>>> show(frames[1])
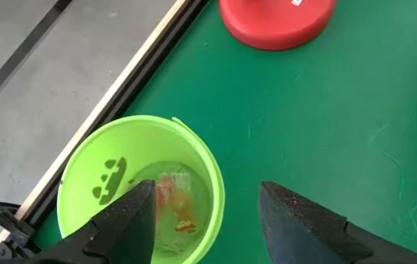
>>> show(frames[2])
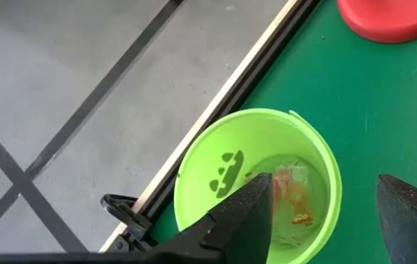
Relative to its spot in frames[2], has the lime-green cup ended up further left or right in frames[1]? left
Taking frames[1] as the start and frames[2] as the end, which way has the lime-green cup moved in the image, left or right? right
